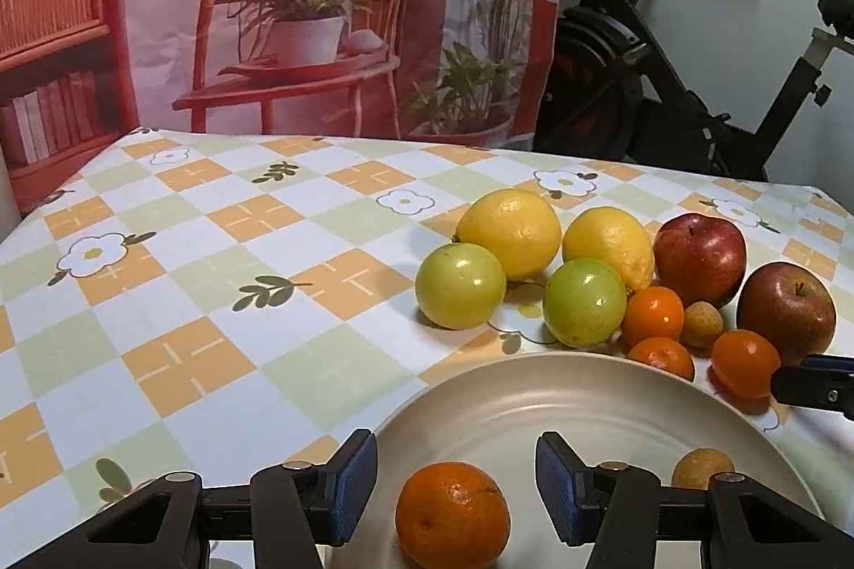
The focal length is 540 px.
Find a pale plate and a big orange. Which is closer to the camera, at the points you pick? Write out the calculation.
Pale plate: at (535, 398), depth ≈ 23.7 cm
Big orange: at (451, 518), depth ≈ 15.8 cm
Depths: 15.8 < 23.7
Closer: big orange
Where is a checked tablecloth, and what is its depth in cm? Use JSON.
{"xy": [179, 298], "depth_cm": 28.5}
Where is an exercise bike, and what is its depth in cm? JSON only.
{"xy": [651, 61], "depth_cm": 118.2}
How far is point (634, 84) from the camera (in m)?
1.233
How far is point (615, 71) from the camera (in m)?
1.214
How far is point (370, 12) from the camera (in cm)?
84.7
